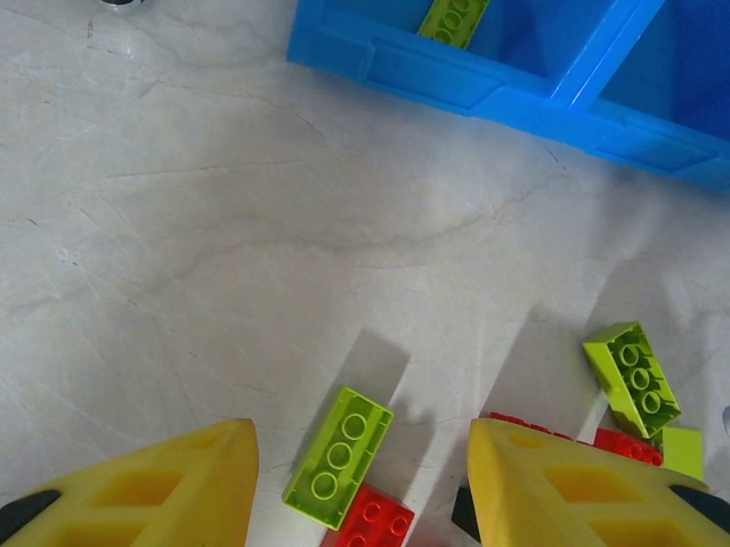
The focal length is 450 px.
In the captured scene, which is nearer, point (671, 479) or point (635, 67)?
point (671, 479)

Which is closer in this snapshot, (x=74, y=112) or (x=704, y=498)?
(x=704, y=498)

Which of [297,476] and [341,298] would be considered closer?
[297,476]

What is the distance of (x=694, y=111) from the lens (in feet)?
1.066

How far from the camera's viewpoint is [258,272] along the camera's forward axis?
0.241 meters

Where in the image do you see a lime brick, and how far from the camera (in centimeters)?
(339, 456), 22.7 centimeters

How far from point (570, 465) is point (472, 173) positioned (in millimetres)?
241

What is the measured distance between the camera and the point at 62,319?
21.2cm

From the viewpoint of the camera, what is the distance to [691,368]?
314 mm

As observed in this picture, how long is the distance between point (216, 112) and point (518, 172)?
19.4 cm

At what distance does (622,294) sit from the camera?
1.005 feet

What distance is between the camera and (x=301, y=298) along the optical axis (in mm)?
245

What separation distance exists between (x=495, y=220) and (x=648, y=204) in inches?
5.19

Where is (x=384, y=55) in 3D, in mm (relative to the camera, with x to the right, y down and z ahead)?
(14, -112, 227)

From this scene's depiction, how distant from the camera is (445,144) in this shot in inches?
11.23

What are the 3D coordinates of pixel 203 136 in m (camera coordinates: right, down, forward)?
(-0.085, -0.076, 0.244)

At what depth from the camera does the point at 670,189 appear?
334 mm

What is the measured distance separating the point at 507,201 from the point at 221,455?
26.1 centimetres
